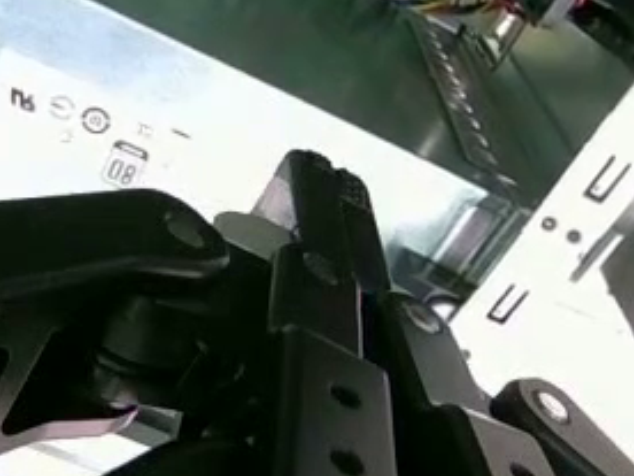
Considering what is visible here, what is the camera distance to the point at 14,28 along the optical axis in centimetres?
19.6

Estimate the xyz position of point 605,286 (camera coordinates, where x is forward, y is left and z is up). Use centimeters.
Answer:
(42.6, -13.1, -2.2)

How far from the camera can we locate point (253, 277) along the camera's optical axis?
0.119 metres

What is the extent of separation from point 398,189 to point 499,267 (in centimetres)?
3.0

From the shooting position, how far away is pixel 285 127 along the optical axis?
211mm

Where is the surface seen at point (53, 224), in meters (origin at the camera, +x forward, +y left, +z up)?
(0.101, 0.030, 0.002)

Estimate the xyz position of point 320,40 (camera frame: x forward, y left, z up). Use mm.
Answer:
(256, -1, 55)

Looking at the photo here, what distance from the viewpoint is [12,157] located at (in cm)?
21.1

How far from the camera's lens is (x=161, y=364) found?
0.110 metres

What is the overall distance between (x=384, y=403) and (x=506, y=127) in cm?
18.8

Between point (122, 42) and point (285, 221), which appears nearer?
point (285, 221)

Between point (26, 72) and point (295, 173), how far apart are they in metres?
0.084

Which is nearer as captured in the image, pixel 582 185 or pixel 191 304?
pixel 191 304

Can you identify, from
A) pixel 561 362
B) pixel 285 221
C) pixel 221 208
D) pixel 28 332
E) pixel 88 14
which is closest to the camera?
pixel 28 332

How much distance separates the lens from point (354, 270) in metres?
0.129

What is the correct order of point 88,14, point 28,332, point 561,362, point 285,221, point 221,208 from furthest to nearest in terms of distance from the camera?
point 561,362 > point 221,208 > point 88,14 > point 285,221 > point 28,332

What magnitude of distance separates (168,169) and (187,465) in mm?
138

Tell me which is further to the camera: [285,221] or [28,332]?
[285,221]

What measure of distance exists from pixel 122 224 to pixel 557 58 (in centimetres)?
18.9

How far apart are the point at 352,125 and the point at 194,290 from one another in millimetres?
110

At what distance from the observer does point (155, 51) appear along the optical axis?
20.0cm

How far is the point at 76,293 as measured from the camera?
98 millimetres

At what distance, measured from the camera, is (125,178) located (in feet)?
0.706
